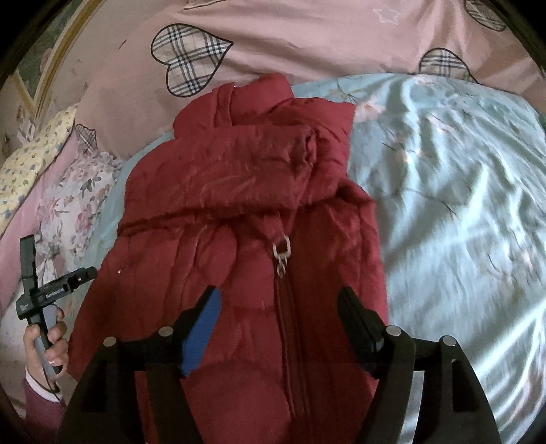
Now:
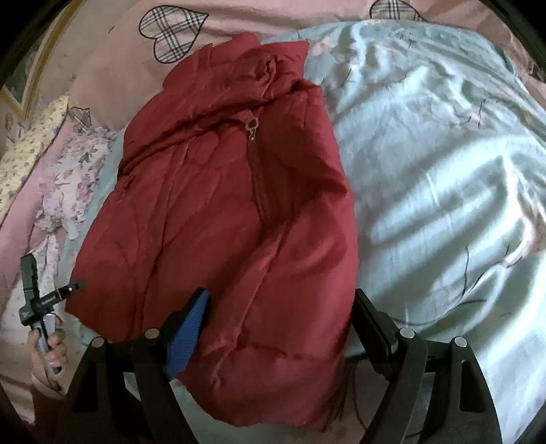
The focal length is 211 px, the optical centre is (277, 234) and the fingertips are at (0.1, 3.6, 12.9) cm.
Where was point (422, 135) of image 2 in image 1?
[475, 301]
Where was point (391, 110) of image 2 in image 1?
[451, 256]
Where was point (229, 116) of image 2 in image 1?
[251, 218]
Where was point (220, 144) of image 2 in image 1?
[239, 262]
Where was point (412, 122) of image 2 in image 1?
[469, 278]
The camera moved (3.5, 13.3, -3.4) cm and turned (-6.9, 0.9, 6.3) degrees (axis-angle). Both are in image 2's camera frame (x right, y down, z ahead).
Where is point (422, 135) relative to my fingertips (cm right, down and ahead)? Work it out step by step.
In image 1: (475, 301)
Lens distortion: too large to triangulate
Depth ≈ 16.6 cm
Right of the camera ≈ 15.5 cm
Down from the camera ≈ -10.5 cm
From the fingertips = (right, down, depth) - fingertips = (15.5, -10.5, 16.6) - (0.1, 3.6, 12.9) = (15.4, -14.1, 3.7) cm
Between the fingers? no
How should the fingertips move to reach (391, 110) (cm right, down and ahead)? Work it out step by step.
In image 1: (451, 256)
Lens distortion: too large to triangulate
Depth ≈ 19.3 cm
Right of the camera ≈ 13.7 cm
Down from the camera ≈ -14.8 cm
From the fingertips = (right, down, depth) - fingertips = (13.7, -14.8, 19.3) - (0.1, 3.6, 12.9) = (13.6, -18.4, 6.4) cm
Between the fingers? no
